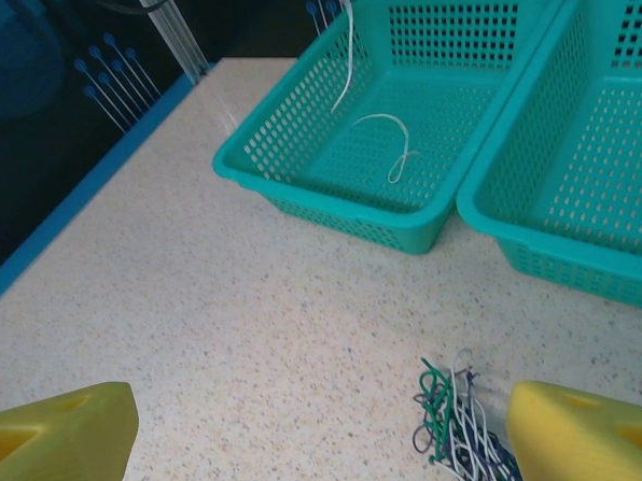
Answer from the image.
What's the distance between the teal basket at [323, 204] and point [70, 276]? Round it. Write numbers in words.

Forty-three centimetres.

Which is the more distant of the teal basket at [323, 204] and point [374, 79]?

Point [374, 79].

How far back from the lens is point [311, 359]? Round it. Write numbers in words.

Forty centimetres.

